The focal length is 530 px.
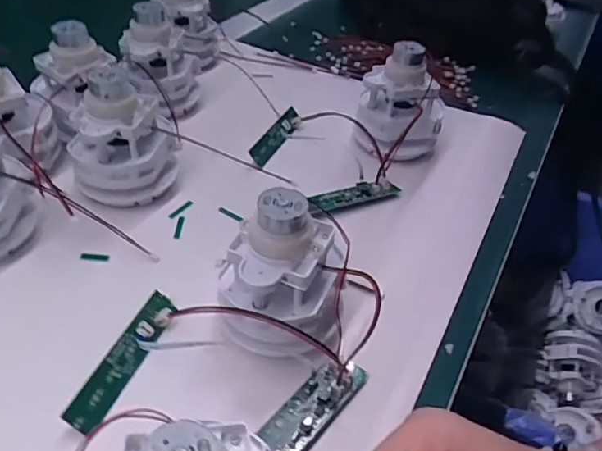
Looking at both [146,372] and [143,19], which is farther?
[143,19]

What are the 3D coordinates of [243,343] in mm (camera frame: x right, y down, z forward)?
(-30, 62, 276)

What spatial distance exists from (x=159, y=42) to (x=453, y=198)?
0.296 meters

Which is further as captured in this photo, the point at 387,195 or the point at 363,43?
the point at 363,43

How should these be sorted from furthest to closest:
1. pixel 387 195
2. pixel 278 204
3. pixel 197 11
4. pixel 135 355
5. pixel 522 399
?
pixel 522 399, pixel 197 11, pixel 387 195, pixel 135 355, pixel 278 204

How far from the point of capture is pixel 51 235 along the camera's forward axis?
1.060ft

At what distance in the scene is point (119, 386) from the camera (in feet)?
0.861

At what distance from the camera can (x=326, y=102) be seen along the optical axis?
1.487 ft

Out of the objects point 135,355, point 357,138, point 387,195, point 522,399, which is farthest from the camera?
point 522,399

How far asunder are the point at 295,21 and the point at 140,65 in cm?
27.3

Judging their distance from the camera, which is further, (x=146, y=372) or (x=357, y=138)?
(x=357, y=138)

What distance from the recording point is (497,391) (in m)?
0.658

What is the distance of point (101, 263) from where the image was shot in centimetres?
32.8

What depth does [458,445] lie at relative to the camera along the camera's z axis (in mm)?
170

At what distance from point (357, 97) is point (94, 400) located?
0.302 meters

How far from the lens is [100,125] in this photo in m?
0.328

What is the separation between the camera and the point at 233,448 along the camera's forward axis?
191 mm

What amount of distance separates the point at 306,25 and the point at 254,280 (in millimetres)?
459

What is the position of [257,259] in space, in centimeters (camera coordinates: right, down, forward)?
(-2.1, 1.6, 25.3)

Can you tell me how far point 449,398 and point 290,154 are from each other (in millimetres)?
226

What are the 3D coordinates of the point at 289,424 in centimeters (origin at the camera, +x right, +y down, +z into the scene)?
(-0.5, 9.4, 25.1)

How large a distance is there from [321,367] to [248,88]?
0.267 meters

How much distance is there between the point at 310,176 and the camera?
0.428m
